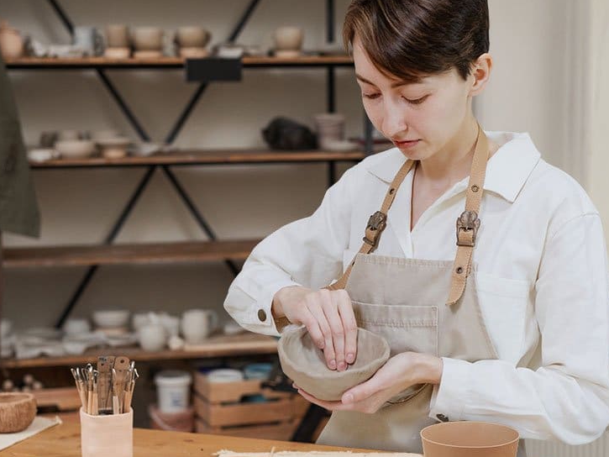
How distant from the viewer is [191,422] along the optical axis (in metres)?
4.23

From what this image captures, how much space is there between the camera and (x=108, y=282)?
15.0ft

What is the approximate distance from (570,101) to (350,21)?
215 centimetres

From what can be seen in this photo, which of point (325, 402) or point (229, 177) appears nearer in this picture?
point (325, 402)

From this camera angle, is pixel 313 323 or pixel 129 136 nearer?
pixel 313 323

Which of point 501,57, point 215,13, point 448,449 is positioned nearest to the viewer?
point 448,449

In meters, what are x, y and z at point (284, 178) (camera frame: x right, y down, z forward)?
(-0.09, -0.22, 4.67)

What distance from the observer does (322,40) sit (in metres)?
4.66

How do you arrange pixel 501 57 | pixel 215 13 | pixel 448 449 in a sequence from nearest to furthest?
pixel 448 449 < pixel 501 57 < pixel 215 13

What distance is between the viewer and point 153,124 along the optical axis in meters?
4.54

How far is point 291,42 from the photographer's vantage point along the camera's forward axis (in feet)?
13.9

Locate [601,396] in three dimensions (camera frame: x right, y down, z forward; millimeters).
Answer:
(459, 259, 1627)

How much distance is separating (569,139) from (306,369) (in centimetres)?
233

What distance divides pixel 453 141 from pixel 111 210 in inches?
115

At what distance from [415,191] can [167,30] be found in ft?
9.24

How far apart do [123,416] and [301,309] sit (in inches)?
13.1

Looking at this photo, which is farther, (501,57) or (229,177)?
(229,177)

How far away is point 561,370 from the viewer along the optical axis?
1618mm

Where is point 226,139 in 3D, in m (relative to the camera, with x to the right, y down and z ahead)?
(-0.34, -0.39, 4.60)

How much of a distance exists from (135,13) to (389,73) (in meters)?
3.06

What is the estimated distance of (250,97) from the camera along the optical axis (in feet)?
15.1

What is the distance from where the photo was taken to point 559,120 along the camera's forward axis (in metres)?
3.79

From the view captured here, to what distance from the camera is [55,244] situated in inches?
176
